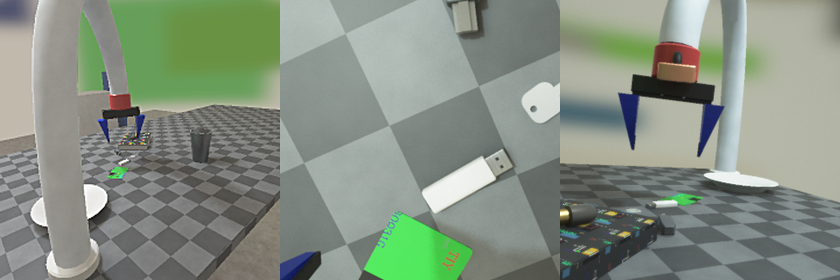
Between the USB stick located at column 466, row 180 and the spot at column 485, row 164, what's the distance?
0.014 m
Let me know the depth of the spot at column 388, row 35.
0.192 m
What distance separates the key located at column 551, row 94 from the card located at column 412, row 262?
0.131 m
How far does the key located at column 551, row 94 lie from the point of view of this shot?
0.181 m
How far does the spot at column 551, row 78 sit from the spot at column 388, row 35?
0.094 m
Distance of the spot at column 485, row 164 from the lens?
0.189 m
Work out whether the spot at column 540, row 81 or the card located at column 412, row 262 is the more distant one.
The card located at column 412, row 262
